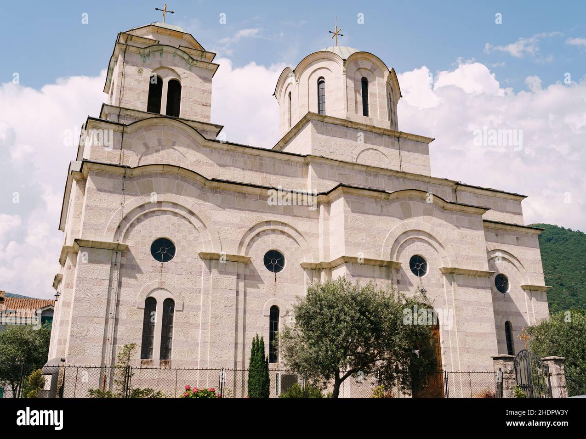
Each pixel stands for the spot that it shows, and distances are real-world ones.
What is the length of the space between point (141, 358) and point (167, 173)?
21.2ft

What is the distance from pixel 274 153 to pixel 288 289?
5923 millimetres

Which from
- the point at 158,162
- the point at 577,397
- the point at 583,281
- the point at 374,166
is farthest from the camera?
the point at 583,281

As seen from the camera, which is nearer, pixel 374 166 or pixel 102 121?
pixel 102 121

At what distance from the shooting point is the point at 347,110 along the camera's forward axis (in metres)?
23.5

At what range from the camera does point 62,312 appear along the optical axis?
641 inches

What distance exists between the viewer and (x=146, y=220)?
57.0ft

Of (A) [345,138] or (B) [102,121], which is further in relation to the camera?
(A) [345,138]

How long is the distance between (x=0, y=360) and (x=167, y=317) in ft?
64.7

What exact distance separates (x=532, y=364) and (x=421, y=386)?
5.42m

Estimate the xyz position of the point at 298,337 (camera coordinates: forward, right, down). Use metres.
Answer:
(15.45, 0.16, 3.69)

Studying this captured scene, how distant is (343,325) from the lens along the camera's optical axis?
14.6m

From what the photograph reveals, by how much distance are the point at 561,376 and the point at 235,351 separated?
10.9m

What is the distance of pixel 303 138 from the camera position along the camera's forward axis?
22.7m

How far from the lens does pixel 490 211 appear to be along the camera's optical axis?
24701mm

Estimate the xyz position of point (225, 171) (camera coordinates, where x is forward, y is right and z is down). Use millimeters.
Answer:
(20106, -2740, -1967)

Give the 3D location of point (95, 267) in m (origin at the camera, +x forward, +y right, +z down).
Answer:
(16.07, -6.41, 1.56)

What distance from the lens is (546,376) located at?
1670 centimetres

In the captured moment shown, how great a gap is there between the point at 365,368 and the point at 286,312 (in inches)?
156

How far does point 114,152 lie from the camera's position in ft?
61.1

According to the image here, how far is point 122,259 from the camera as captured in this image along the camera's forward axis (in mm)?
16617

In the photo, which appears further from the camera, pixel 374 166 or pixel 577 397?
pixel 374 166

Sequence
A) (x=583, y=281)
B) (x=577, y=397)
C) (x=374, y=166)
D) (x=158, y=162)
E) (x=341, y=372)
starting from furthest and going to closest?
(x=583, y=281) > (x=374, y=166) > (x=158, y=162) > (x=341, y=372) > (x=577, y=397)
